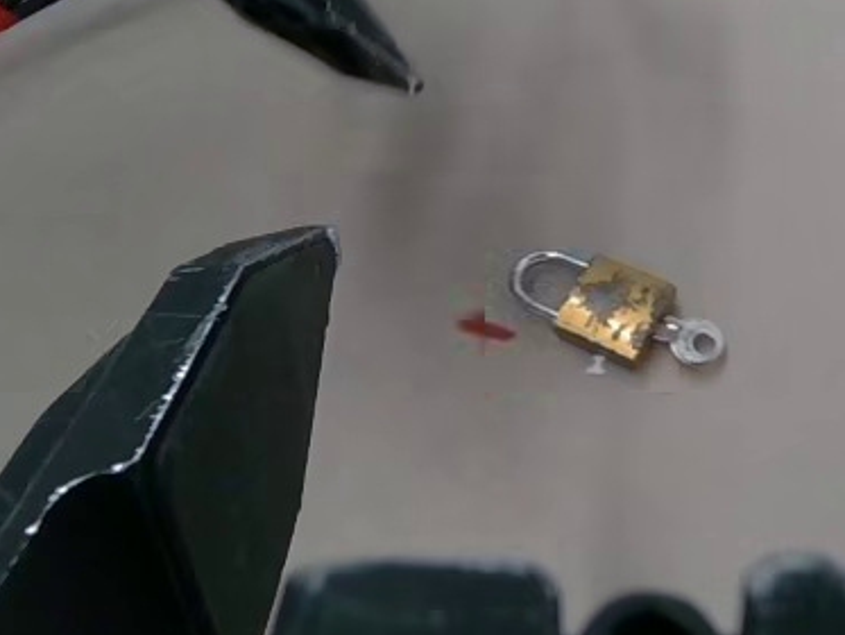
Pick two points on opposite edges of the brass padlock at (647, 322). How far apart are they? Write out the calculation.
Actual span ≈ 6.1 cm
Edges: (514, 266), (721, 353)
Span in the image = √((721 − 514)² + (353 − 266)²) = 225 px
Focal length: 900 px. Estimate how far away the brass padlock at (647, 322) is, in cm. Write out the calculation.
Depth = focal length × actual span ÷ span in the image = 900 × 6.1 ÷ 225 = 24.4 cm
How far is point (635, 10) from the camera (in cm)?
31.2
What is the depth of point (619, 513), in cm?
20.2
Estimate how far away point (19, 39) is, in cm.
33.8
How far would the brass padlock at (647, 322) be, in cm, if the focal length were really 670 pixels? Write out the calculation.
Depth = focal length × actual span ÷ span in the image = 670 × 6.1 ÷ 225 = 18.2 cm
